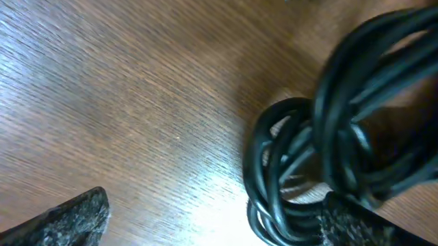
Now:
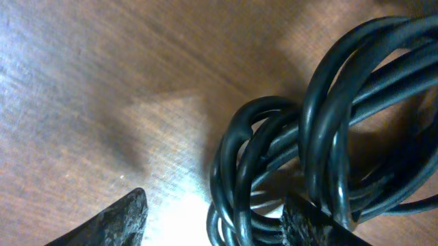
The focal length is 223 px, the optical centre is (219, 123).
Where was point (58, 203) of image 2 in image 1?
[121, 160]
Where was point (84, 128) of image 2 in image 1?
[148, 89]
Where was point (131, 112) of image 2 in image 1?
[191, 75]
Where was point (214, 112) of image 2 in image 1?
[269, 77]
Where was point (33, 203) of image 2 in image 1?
[101, 159]
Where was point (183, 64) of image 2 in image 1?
[242, 28]
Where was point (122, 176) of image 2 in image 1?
[178, 137]
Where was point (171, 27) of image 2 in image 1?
out of view
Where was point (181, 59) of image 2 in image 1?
[242, 23]
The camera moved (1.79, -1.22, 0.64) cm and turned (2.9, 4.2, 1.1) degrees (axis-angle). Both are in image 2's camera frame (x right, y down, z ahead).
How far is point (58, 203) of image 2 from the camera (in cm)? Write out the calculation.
Same point in image 1: (121, 160)
Lens distortion: small
Without the rotation = (121, 160) rotated by (-2.9, -4.2, -1.1) degrees = (101, 175)
Parallax in x = 101 − 58 = 43 px
Pixels from centre = 101 − 219 = -118 px
Depth = (focal length × move right − pixels from centre × move ahead) / parallax = (223 × 1.79 − (-118) × 0.64) / 43 = (399.17 − (-75.52)) / 43 = 474.69 / 43 = 11.0 cm
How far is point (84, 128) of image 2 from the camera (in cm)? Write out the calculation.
Same point in image 1: (148, 89)
Lens distortion: small
Without the rotation = (148, 89) rotated by (-2.9, -4.2, -1.1) degrees = (129, 101)
Parallax in x = 129 − 84 = 45 px
Pixels from centre = 129 − 219 = -90 px
Depth = (focal length × move right − pixels from centre × move ahead) / parallax = (223 × 1.79 − (-90) × 0.64) / 45 = (399.17 − (-57.6)) / 45 = 456.77 / 45 = 10.2 cm
